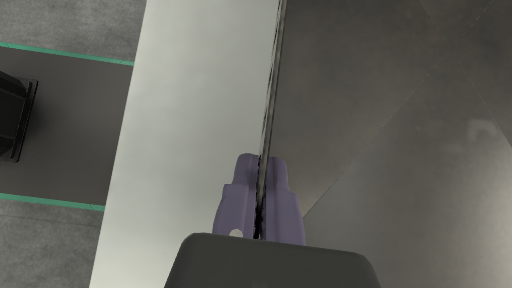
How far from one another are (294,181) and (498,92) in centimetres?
15.8

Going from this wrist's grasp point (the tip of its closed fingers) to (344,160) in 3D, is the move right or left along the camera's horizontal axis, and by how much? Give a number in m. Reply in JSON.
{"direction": "right", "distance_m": 0.055}

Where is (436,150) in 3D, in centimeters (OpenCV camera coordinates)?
(12.0, 0.4, 19.9)

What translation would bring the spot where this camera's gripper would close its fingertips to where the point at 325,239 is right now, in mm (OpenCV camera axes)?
(40, 45, 17)

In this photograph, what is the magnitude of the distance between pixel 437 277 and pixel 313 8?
0.633 ft

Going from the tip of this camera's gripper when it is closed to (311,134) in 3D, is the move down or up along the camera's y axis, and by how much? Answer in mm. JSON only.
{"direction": "up", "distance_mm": 20}

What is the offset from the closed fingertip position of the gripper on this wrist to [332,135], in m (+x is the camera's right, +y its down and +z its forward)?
(0.047, -0.019, 0.026)

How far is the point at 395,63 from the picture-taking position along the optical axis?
0.674 feet

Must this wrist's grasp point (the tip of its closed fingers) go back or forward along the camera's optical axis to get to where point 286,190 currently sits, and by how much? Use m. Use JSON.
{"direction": "back", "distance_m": 0.038}

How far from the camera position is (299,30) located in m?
0.203

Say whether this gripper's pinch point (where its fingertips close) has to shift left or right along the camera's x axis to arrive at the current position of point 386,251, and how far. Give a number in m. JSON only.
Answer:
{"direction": "right", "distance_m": 0.079}

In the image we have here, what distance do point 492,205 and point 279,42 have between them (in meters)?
0.179

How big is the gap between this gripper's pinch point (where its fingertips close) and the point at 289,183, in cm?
2.9

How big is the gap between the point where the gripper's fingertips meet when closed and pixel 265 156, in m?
0.042

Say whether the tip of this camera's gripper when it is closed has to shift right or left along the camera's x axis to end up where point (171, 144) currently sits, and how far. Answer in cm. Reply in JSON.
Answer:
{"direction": "left", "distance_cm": 7.8}

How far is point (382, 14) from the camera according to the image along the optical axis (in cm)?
21.0

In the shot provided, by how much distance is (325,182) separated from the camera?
0.622 feet

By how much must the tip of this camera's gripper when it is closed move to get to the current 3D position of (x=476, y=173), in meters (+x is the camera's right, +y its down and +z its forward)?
(0.144, 0.006, 0.031)

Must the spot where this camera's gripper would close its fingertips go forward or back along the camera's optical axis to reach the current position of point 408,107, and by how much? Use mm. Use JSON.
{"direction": "forward", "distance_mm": 33}

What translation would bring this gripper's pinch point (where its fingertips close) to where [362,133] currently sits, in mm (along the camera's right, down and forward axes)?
(67, -21, 28)
